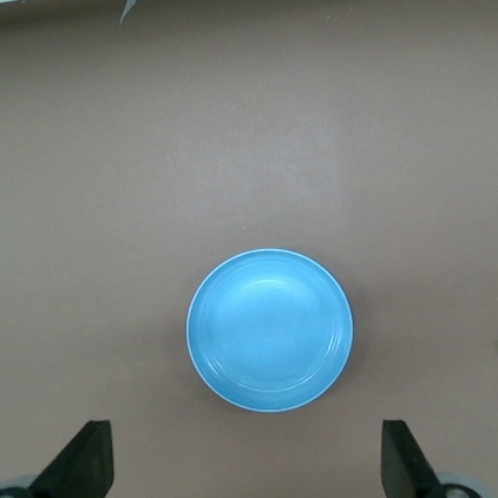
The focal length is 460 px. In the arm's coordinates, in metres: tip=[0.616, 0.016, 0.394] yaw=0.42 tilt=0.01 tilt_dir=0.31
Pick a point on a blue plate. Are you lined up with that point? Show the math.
Blue plate: pixel (269, 320)
Going straight down, the gripper lands at: (266, 279)
Offset right in the picture ≈ 0.003 m
Offset up in the picture ≈ -0.050 m
Picture right, in the arm's axes = (cos(yaw), sin(yaw)) = (cos(0.42), sin(0.42)) = (0.913, 0.408)
Picture up, in the arm's axes = (-sin(yaw), cos(yaw)) = (-0.408, 0.913)
Move = offset right × picture right + offset up × picture up = 0.003 × (0.913, 0.408) + (-0.050) × (-0.408, 0.913) = (0.023, -0.044) m
New position = tip + move = (0.616, 0.016) + (0.023, -0.044) = (0.639, -0.028) m
Distance to move = √(0.023² + (-0.044)²) = 0.050 m
Lined up (within 0.02 m)? 0.050 ≥ 0.02, so no
